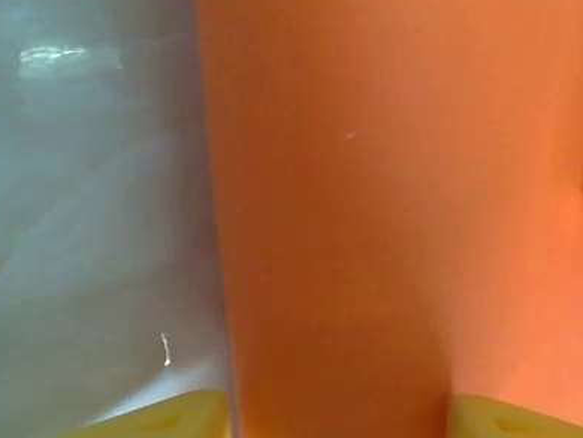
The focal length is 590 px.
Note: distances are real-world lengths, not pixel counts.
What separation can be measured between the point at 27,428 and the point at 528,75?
3.75 inches

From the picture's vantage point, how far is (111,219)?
94mm

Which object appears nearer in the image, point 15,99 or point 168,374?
point 15,99

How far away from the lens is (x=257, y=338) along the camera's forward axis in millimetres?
97

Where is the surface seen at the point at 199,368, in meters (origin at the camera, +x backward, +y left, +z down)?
(-0.109, 0.017, 0.027)

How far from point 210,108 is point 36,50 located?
25 millimetres

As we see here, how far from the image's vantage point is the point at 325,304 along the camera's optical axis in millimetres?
90

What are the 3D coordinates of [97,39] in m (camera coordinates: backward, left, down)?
(-0.086, 0.028, -0.026)

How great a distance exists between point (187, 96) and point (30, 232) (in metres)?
0.03

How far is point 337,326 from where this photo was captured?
91 mm

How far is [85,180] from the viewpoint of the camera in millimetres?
90

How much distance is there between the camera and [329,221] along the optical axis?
8.5 cm

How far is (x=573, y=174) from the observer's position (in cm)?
9.7

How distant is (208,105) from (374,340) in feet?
0.15

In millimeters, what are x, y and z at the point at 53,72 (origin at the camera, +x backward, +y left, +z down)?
(-85, 33, -21)

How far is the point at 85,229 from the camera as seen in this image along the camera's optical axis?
0.09 metres

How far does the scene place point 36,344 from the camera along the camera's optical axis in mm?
93

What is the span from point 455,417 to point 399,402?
0.01m

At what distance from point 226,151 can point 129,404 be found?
48 mm

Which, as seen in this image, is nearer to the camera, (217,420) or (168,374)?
(217,420)
